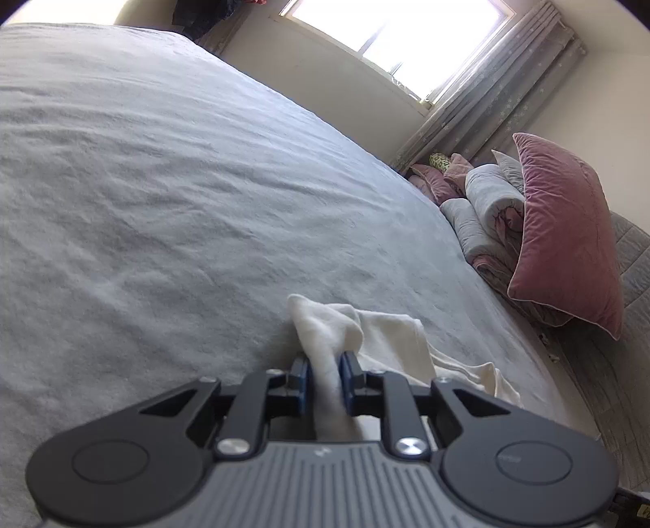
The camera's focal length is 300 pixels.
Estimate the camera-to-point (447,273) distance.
Estimated at 20.5 in.

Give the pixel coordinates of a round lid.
There isn't a round lid in this view.

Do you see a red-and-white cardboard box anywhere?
no

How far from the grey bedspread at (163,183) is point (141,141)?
Approximately 2.8 in.

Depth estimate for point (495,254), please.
The depth is 30.4 in.

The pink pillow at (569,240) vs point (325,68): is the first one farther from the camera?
no

